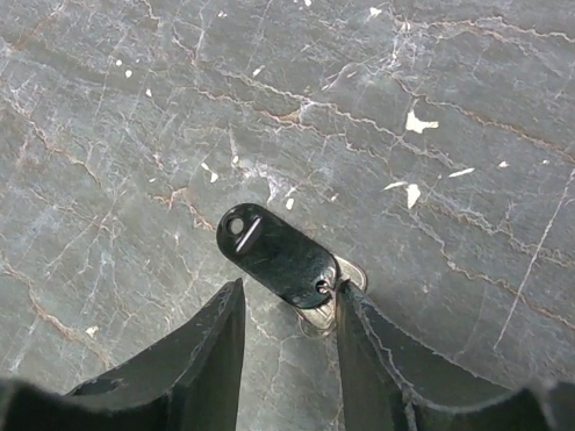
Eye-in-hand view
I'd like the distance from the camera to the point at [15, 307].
Approximately 20.0 cm.
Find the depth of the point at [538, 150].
Approximately 16.0 cm.
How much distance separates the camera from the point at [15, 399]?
Approximately 3.4 cm.
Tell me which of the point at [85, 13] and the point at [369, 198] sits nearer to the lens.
The point at [369, 198].
